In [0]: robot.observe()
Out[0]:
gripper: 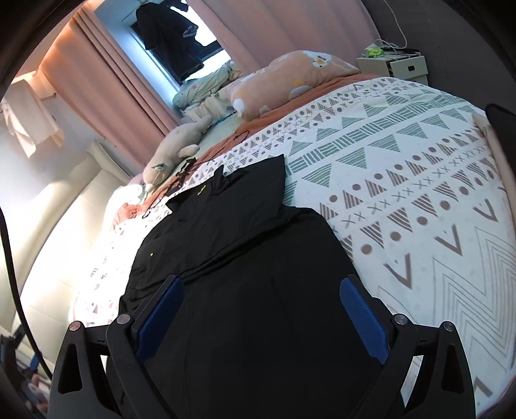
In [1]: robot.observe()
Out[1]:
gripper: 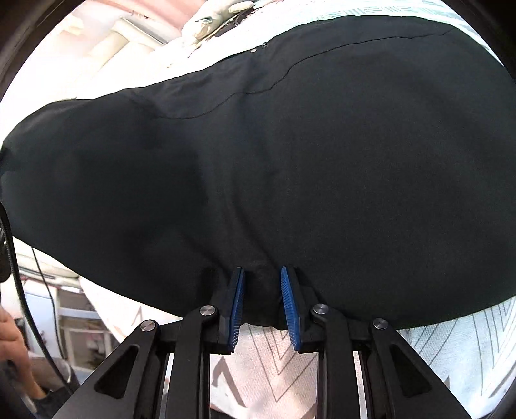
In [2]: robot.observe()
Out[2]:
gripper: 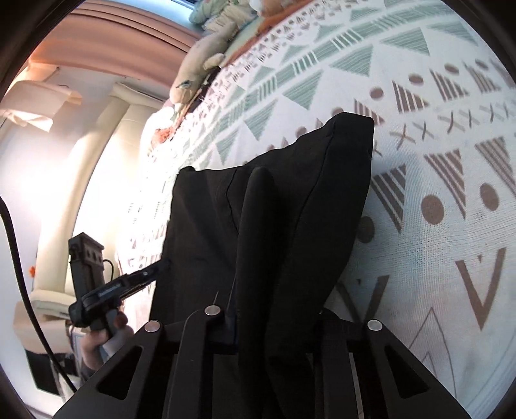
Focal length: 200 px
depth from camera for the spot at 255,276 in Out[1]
11.9 cm

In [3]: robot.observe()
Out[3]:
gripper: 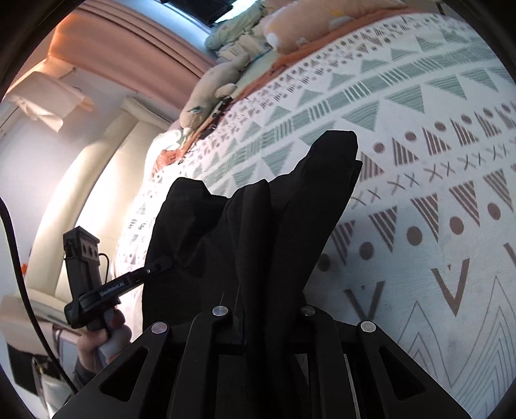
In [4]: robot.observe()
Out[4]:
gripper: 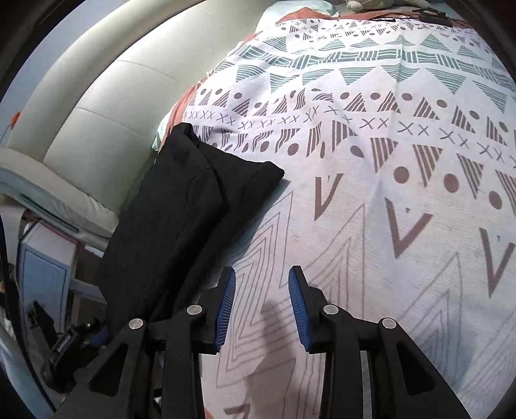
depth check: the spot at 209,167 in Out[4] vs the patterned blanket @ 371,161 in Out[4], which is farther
the spot at 209,167 in Out[4]

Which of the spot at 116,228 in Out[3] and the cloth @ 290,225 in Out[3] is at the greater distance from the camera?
the spot at 116,228 in Out[3]

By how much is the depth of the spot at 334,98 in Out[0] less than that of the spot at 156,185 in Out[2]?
17.0 cm

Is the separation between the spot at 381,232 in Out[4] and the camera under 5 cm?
no

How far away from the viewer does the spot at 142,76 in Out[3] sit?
106.4 cm

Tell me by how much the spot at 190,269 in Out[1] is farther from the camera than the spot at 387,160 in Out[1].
2.7 cm

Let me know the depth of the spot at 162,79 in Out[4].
50.2 cm

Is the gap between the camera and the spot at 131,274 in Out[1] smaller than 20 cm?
yes

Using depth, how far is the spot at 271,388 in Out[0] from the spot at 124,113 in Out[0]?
180.8 cm

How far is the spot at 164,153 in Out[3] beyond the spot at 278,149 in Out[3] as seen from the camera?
74.0 cm

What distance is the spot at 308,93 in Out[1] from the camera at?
13.2 cm

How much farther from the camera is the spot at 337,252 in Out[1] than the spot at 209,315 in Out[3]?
2.5 cm

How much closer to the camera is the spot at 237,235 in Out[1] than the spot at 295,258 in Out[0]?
12.4 cm

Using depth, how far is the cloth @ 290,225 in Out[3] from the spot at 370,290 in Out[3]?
9.4 cm

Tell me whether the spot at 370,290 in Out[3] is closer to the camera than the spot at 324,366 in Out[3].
no

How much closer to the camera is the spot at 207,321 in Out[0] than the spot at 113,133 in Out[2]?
80.9 cm

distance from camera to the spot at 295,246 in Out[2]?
8.8 cm

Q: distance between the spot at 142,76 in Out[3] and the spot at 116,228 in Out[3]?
122.9 cm

